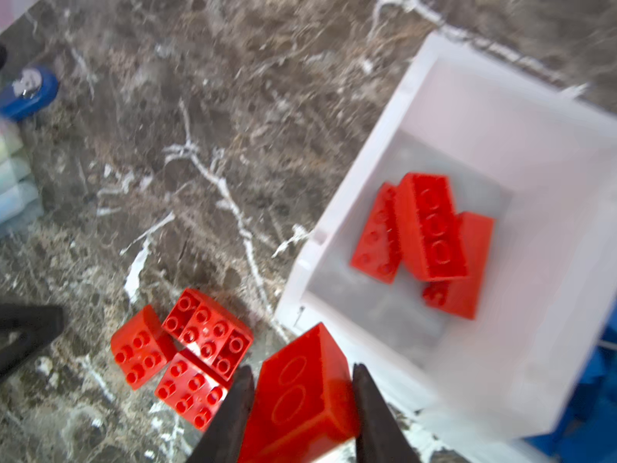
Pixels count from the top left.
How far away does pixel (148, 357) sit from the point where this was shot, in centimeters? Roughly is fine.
It's 18 centimeters away.
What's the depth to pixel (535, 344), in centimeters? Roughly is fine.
12 centimeters, roughly.
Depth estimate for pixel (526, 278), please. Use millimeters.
It's about 143 millimeters away.
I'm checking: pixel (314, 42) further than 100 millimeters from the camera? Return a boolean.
true
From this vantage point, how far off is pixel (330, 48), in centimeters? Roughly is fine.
Around 23 centimeters.
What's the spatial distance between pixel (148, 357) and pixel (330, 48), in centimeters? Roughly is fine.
The distance is about 28 centimeters.
